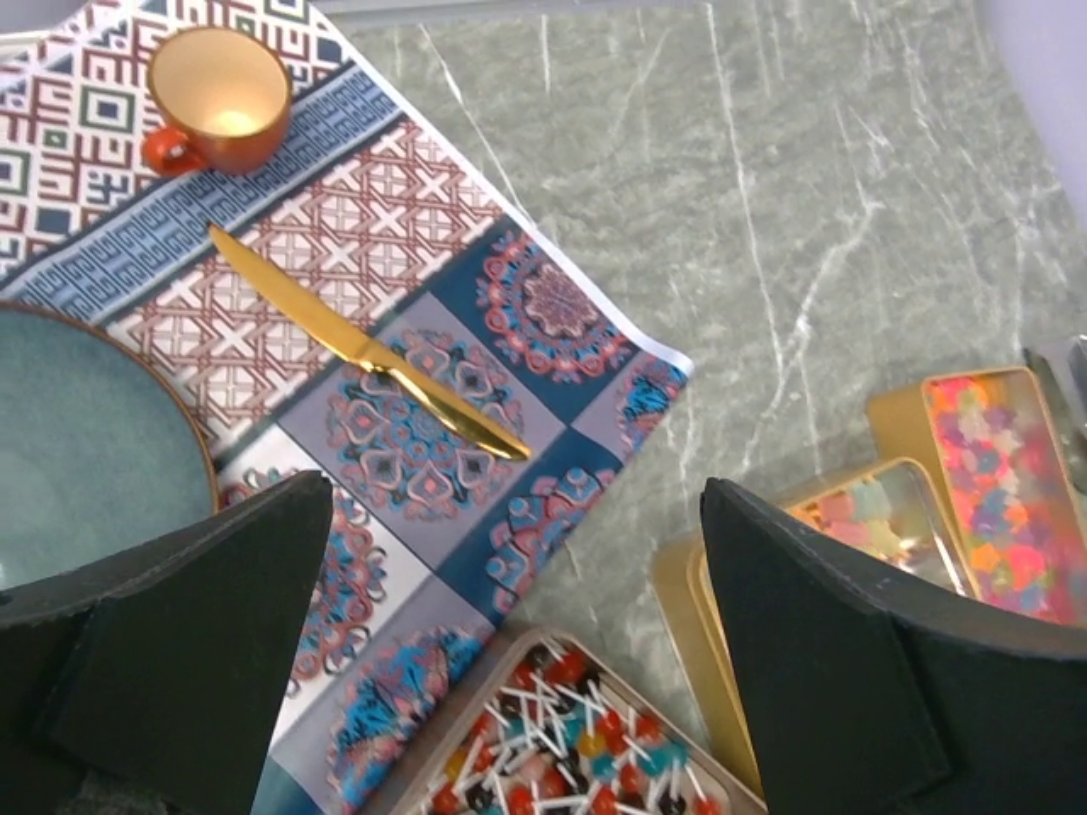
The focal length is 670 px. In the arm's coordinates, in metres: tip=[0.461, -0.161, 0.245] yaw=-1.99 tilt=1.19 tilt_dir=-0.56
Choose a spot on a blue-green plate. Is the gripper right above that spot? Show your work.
Blue-green plate: at (107, 471)
Going straight down, the gripper lands at: (396, 557)
Gap right in the picture ≈ -0.139 m
Gap up in the picture ≈ 0.033 m
Picture right, in the arm's axes = (cos(yaw), sin(yaw)) = (cos(-1.99), sin(-1.99)) = (-0.407, -0.913)
Picture up, in the arm's axes = (-sin(yaw), cos(yaw)) = (0.913, -0.407)
Move = gap right × picture right + gap up × picture up = -0.139 × (-0.407, -0.913) + 0.033 × (0.913, -0.407) = (0.087, 0.113) m
New position = tip + move = (0.461, -0.161) + (0.087, 0.113) = (0.548, -0.048) m
Length of the move = √(0.087² + 0.113²) = 0.143 m
Lined up (within 0.02 m)? 0.143 ≥ 0.02, so no
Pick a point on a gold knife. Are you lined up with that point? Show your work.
Gold knife: at (292, 297)
Going straight down, the gripper lands at: (396, 557)
Gap right in the picture ≈ -0.067 m
Gap up in the picture ≈ 0.138 m
Picture right, in the arm's axes = (cos(yaw), sin(yaw)) = (cos(-1.99), sin(-1.99)) = (-0.407, -0.913)
Picture up, in the arm's axes = (-sin(yaw), cos(yaw)) = (0.913, -0.407)
Move = gap right × picture right + gap up × picture up = -0.067 × (-0.407, -0.913) + 0.138 × (0.913, -0.407) = (0.153, 0.005) m
New position = tip + move = (0.461, -0.161) + (0.153, 0.005) = (0.614, -0.156) m
Length of the move = √(0.153² + 0.005²) = 0.153 m
Lined up (within 0.02 m)? 0.153 ≥ 0.02, so no
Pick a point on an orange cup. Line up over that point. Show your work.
Orange cup: at (221, 89)
Going straight down, the gripper lands at: (396, 557)
Gap right in the picture ≈ -0.109 m
Gap up in the picture ≈ 0.218 m
Picture right, in the arm's axes = (cos(yaw), sin(yaw)) = (cos(-1.99), sin(-1.99)) = (-0.407, -0.913)
Picture up, in the arm's axes = (-sin(yaw), cos(yaw)) = (0.913, -0.407)
Move = gap right × picture right + gap up × picture up = -0.109 × (-0.407, -0.913) + 0.218 × (0.913, -0.407) = (0.243, 0.011) m
New position = tip + move = (0.461, -0.161) + (0.243, 0.011) = (0.704, -0.150) m
Length of the move = √(0.243² + 0.011²) = 0.243 m
Lined up before the move (within 0.02 m)? 0.243 ≥ 0.02, so no
